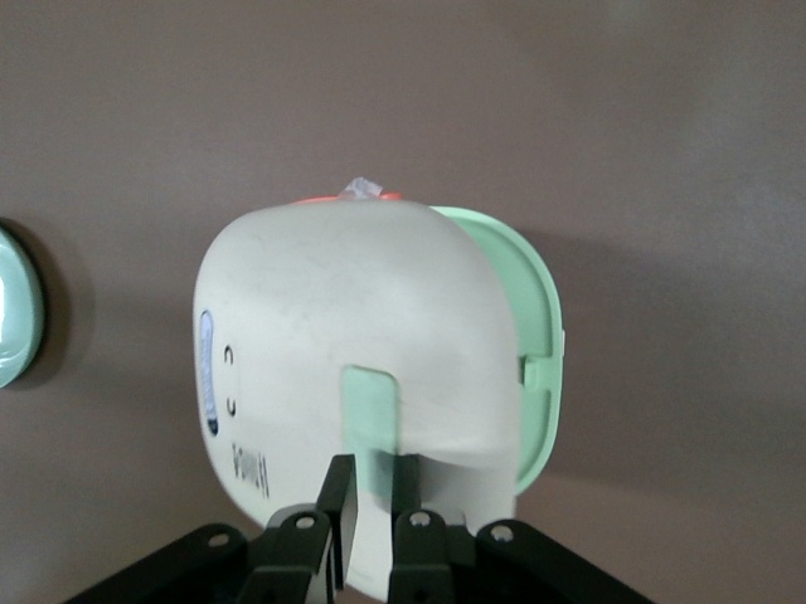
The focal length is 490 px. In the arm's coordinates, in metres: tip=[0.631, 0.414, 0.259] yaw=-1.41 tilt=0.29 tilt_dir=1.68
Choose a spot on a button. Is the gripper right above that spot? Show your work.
Button: at (372, 408)
Spot straight below the gripper: (378, 469)
Error right in the picture ~ -0.003 m
Error up in the picture ~ 0.019 m
Picture right, in the arm's axes = (cos(yaw), sin(yaw)) = (cos(-1.41), sin(-1.41)) = (0.160, -0.987)
Picture up, in the arm's axes = (-sin(yaw), cos(yaw)) = (0.987, 0.160)
Move = error right * picture right + error up * picture up = -0.003 * (0.160, -0.987) + 0.019 * (0.987, 0.160) = (0.018, 0.006) m
New position = tip + move = (0.631, 0.414) + (0.018, 0.006) = (0.649, 0.420) m
Distance to move = sqrt(0.018**2 + 0.006**2) = 0.019 m
Lined up (within 0.02 m)? 0.019 < 0.02, so yes
